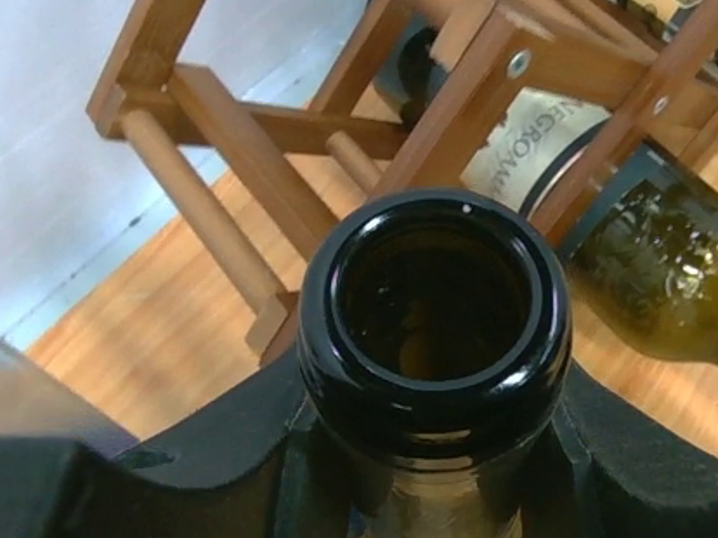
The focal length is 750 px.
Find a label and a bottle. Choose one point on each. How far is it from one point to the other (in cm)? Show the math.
Label: at (547, 127), depth ≈ 30.2 cm
Bottle: at (434, 304), depth ≈ 10.1 cm
Offset across the image ≈ 6.8 cm
Depth offset = 30.2 − 10.1 = 20.1 cm
Straight-line distance = √(offset across the image² + depth offset²) = √(6.8² + 20.1²) = 21.2 cm
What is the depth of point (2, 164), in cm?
35.6
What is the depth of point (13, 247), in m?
0.387
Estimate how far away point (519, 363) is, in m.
0.080
